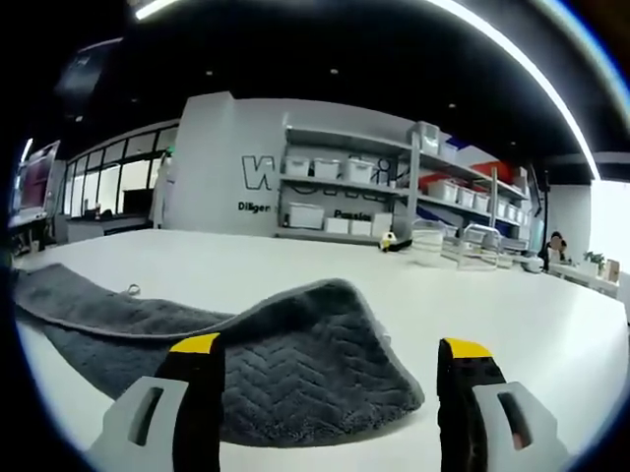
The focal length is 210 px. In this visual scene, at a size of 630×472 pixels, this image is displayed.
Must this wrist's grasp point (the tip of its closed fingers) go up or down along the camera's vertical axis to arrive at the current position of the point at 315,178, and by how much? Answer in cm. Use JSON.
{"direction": "up", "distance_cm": 76.1}

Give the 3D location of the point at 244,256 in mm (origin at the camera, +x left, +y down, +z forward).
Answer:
(241, 30, 572)

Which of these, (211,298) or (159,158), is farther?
(159,158)

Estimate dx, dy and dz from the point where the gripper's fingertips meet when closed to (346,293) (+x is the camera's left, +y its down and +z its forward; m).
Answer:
(-0.007, -0.011, 0.062)

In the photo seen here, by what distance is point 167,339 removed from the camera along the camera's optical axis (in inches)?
5.58

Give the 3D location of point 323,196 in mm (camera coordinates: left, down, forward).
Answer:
(55, -647, 2666)

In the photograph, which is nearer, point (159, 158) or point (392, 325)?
point (392, 325)

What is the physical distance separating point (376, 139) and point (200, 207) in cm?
241.5

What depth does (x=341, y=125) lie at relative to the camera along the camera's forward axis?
2545mm

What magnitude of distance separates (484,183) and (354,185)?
2.351 meters

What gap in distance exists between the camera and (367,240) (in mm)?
2240

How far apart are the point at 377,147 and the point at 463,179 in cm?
168.0

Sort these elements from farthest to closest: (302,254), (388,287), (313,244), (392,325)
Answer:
(313,244) > (302,254) > (388,287) > (392,325)

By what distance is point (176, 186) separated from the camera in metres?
2.236

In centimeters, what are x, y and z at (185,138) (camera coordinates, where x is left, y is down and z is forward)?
(200.9, -152.4, 213.8)

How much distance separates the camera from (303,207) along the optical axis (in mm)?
2269

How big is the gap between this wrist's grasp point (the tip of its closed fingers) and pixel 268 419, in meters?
0.077

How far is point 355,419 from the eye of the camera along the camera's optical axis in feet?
0.307

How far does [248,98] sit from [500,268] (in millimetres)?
3401

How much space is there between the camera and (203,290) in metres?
0.291

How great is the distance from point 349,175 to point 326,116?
119.4 centimetres

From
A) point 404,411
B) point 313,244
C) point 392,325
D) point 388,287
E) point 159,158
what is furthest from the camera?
point 159,158

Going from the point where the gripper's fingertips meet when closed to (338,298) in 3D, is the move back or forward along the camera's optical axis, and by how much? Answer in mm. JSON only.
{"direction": "forward", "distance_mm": 61}

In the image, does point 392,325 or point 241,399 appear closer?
point 241,399

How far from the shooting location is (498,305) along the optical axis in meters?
0.317

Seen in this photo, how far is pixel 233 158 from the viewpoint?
2.432m

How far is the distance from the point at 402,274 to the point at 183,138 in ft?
10.452
